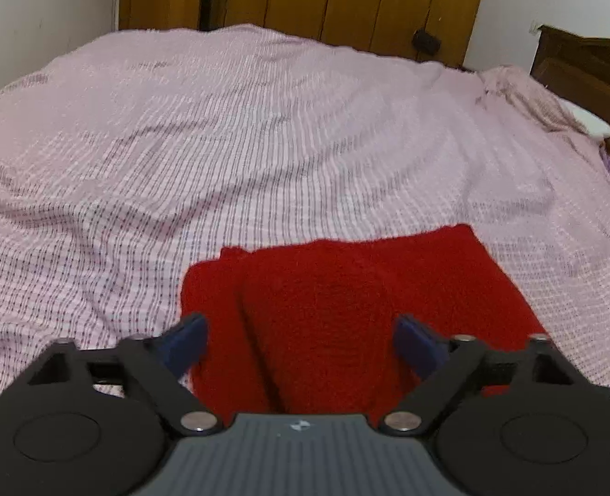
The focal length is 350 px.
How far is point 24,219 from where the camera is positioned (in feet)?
0.83

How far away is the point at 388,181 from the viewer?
428mm

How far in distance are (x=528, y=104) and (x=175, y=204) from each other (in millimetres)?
1232

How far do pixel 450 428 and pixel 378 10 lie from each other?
9.284 feet

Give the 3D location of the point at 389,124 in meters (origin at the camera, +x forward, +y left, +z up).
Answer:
(0.589, -0.152, 0.222)

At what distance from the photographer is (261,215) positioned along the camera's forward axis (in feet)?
1.10

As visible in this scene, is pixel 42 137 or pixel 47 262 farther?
pixel 42 137

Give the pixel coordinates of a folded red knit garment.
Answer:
(349, 299)

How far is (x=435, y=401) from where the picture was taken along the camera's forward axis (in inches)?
2.64

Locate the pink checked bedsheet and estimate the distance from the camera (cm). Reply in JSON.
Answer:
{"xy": [256, 142], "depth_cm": 44.7}

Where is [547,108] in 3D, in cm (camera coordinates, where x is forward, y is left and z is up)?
(90.0, -82.9, 47.0)

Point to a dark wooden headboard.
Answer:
(603,72)

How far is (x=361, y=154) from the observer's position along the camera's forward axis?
1.559ft

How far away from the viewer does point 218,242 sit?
297 millimetres

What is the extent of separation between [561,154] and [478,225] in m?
0.57

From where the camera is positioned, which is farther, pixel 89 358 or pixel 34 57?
pixel 34 57

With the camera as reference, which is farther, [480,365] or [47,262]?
[47,262]

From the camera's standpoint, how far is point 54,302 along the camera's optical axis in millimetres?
214

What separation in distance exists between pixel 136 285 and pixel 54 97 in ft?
1.74

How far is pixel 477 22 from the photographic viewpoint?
2150 millimetres
